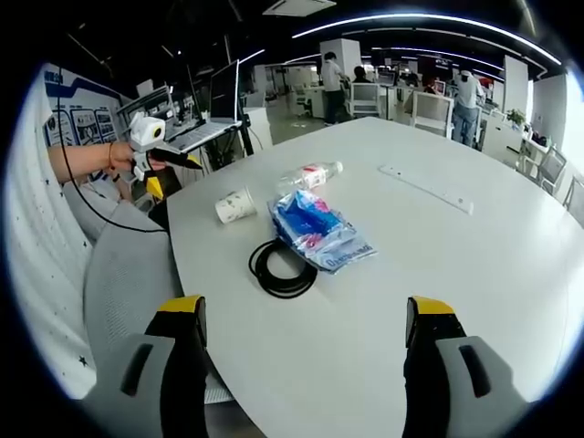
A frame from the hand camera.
Operator: Between the white power strip at (x=461, y=203) and the white cup at (x=235, y=205), what's the distance in metres?
Robot: That's roughly 0.540 meters.
Operator: What would you say the width of the small bottle is in metres?
Robot: About 0.055 meters.
Operator: What length does the small bottle have in metres?
Robot: Roughly 0.178 meters.
Operator: Work out how far the white cup at (x=235, y=205) is from the camera's viewpoint. Report lengths in metres.
Robot: 0.387 meters, roughly.
